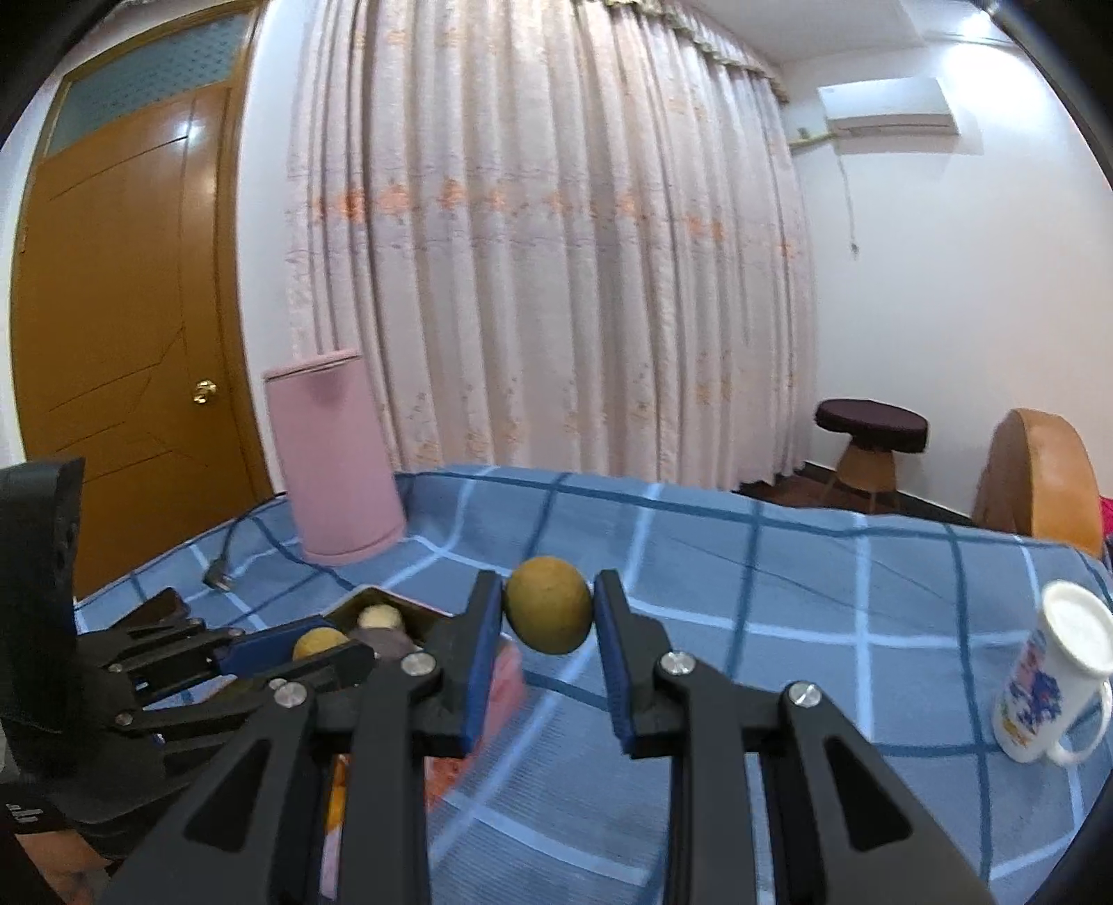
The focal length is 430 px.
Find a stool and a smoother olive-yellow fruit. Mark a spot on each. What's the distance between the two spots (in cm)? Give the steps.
Stool: at (878, 429), depth: about 143.6 cm
Smoother olive-yellow fruit: at (547, 592), depth: about 11.3 cm
Offset in the image plane: about 149.4 cm
Depth offset = 143.6 - 11.3 = 132.3 cm
Total distance = sqrt(offset in the image plane^2 + depth offset^2) = sqrt(149.4^2 + 132.3^2) = 199.6 cm
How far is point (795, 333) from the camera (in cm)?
190.2
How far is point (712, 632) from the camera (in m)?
0.293
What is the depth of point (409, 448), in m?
1.105
